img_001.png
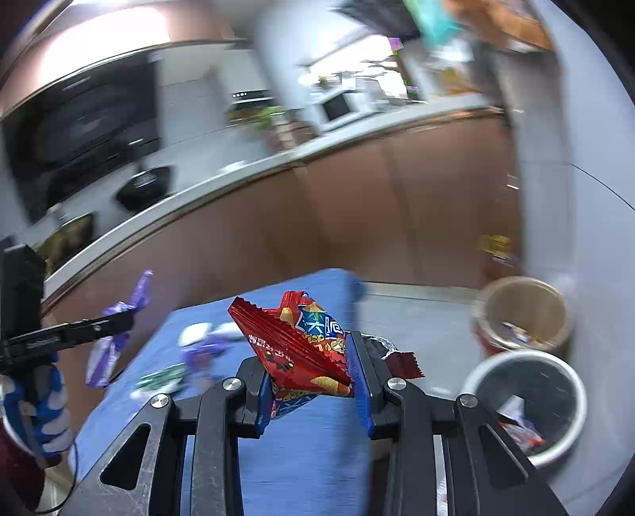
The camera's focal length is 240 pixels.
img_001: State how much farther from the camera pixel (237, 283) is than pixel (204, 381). about 54.9cm
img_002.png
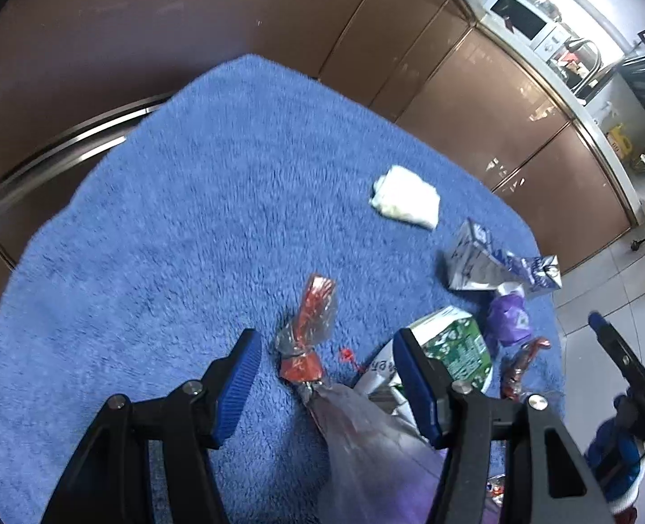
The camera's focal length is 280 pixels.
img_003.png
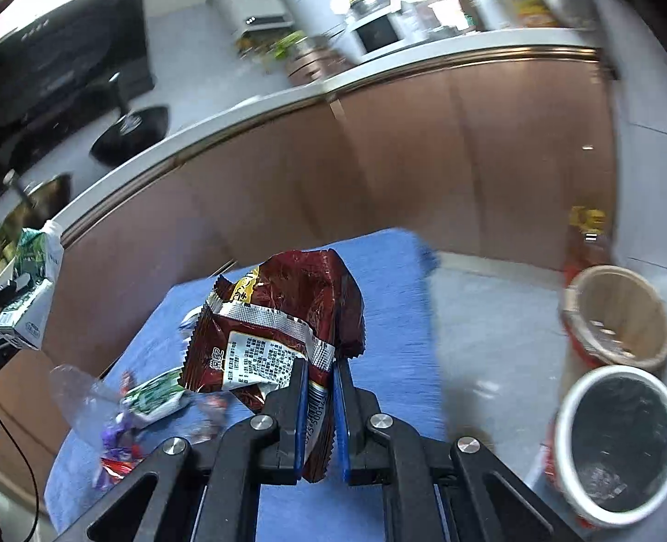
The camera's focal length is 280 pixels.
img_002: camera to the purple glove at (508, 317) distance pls about 18.0cm
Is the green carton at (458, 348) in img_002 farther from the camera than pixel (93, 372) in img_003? no
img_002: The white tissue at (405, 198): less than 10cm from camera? no
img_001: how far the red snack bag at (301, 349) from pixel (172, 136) about 152.7cm
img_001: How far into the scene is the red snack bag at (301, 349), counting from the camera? about 9.5cm
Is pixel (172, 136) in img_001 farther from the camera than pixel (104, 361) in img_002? yes
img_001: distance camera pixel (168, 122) about 103.2cm
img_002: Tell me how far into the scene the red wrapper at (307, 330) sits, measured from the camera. about 13.3cm
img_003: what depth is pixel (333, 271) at about 11.9cm
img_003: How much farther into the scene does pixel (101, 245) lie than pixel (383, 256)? about 9.2cm
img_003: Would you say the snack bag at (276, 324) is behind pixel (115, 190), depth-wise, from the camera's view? no
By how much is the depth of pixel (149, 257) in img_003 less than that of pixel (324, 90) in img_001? 66.9cm
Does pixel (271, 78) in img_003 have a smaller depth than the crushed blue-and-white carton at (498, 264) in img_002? no
